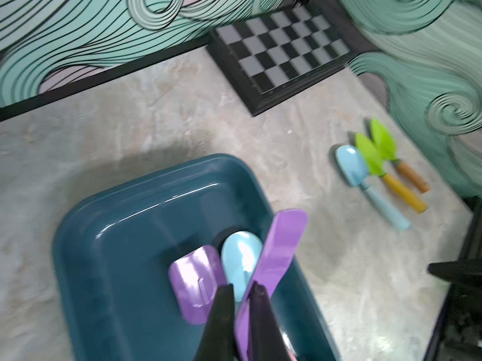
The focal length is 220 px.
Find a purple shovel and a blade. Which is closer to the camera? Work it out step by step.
Purple shovel: at (289, 222), depth ≈ 11.1 cm
Blade: at (381, 135), depth ≈ 52.2 cm
Compare the depths: 11.1 < 52.2
Answer: purple shovel
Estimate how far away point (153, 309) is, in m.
0.28
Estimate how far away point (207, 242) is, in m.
0.32
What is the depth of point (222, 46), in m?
0.42
